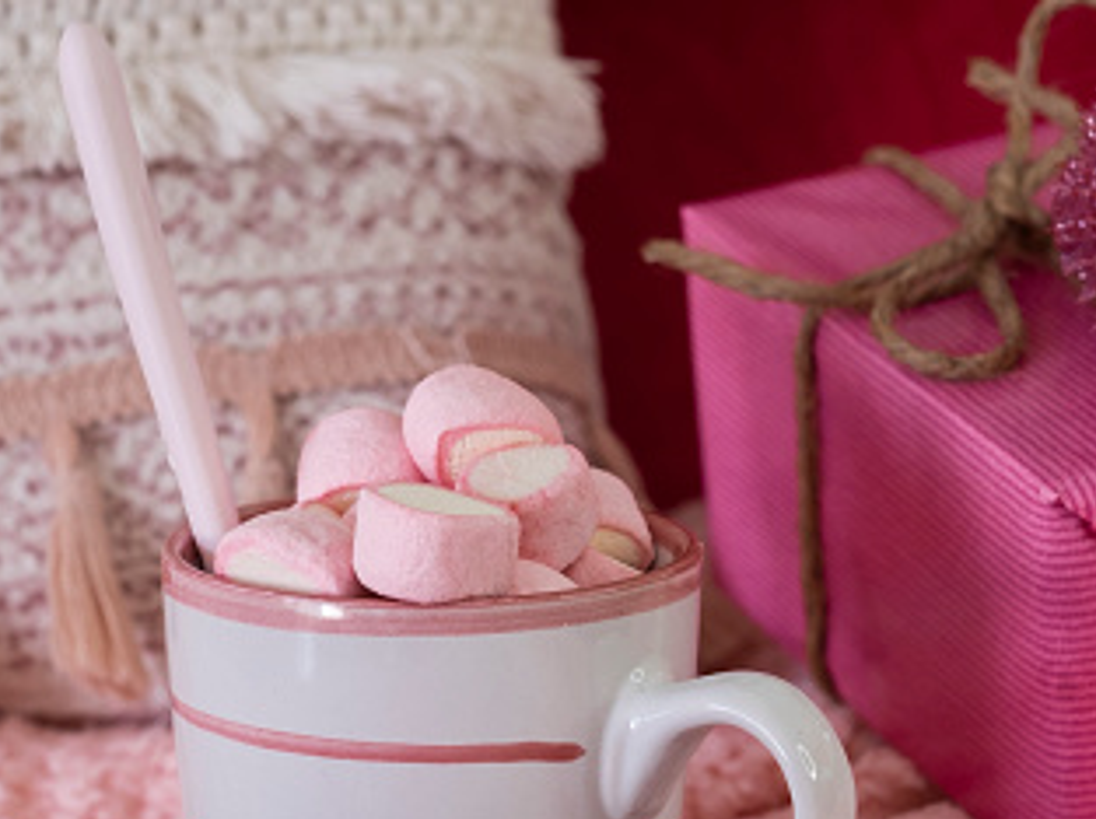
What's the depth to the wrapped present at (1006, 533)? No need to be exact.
0.56 m
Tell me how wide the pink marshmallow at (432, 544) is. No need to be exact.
0.03 m
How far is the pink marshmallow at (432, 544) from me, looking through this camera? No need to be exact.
0.48 m
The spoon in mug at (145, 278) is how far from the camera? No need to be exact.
0.52 m
